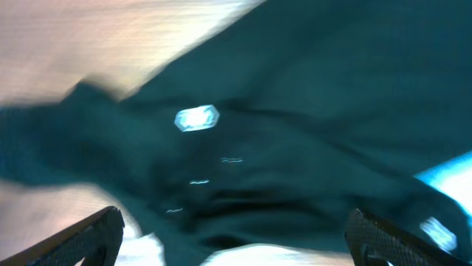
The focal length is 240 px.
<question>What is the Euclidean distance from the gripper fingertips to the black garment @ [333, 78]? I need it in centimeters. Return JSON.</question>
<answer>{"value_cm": 20.4}</answer>
